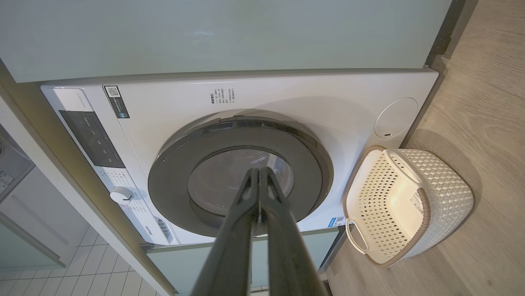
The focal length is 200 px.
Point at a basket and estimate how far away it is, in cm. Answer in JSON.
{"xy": [409, 200], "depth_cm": 54.2}
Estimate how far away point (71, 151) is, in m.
0.415
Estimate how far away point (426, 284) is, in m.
0.500
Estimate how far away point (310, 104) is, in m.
0.409
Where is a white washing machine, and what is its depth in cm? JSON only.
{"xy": [172, 132], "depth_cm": 39.9}
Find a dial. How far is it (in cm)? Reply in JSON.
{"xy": [121, 194], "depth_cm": 48.2}
